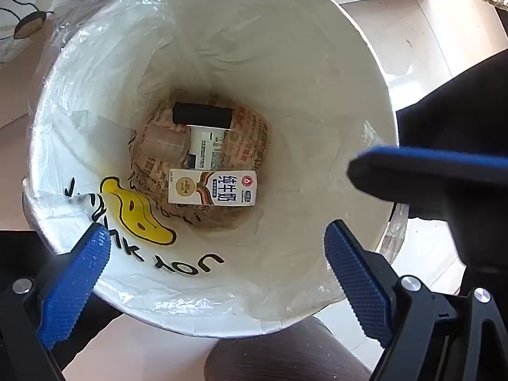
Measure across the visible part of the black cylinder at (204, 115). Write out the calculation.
Physical span ≈ 8.7 cm
Endpoints: (172, 112), (231, 118)
Apparent span = sqrt((231 - 172)^2 + (118 - 112)^2) = 59 px
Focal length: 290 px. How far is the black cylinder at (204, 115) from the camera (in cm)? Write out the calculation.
Distance from the camera = focal length * physical span / apparent span = 290 * 8.7 / 59 = 42.8 cm
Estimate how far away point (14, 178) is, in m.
0.394
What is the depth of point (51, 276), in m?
0.071
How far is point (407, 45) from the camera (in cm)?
54.8
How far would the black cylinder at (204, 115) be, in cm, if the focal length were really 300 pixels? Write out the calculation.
Distance from the camera = focal length * physical span / apparent span = 300 * 8.7 / 59 = 44.2 cm
